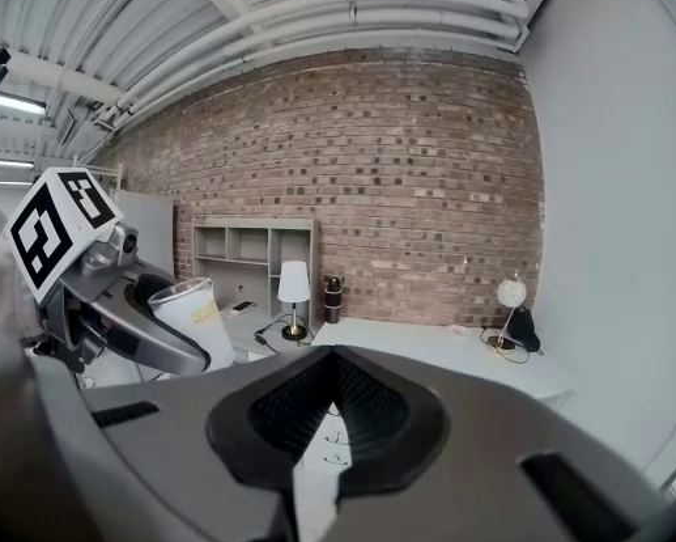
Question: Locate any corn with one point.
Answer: Can't see any corn.

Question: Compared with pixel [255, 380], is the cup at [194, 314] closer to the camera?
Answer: No.

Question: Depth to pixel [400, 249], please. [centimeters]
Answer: 105.5 cm.

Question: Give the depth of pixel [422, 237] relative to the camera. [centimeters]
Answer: 101.6 cm.

